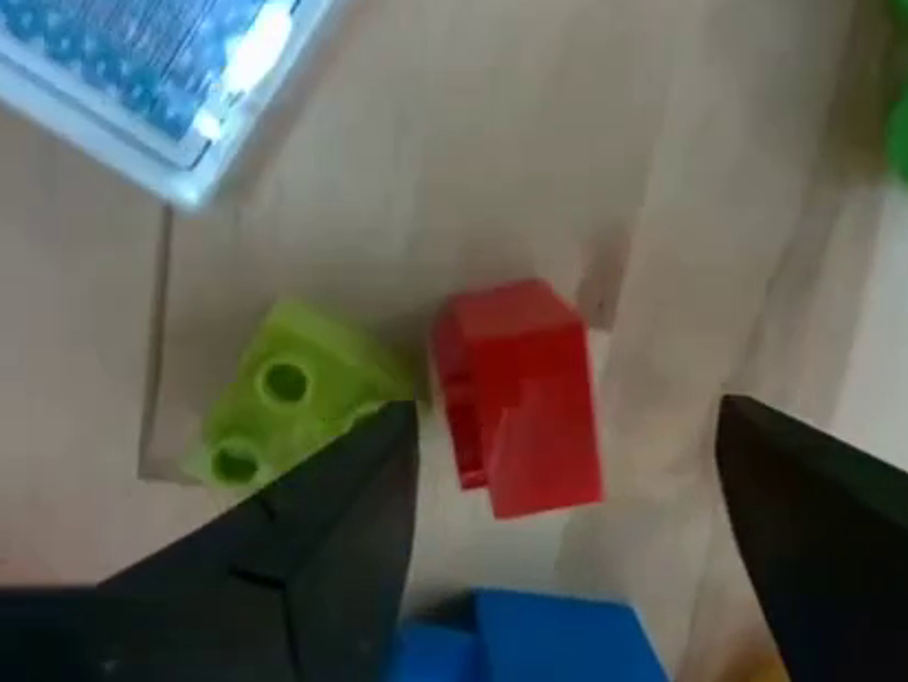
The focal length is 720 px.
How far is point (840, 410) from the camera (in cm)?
16.2
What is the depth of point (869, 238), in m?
0.153
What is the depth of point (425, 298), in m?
0.140
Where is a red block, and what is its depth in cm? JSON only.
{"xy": [511, 333], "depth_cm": 11.5}
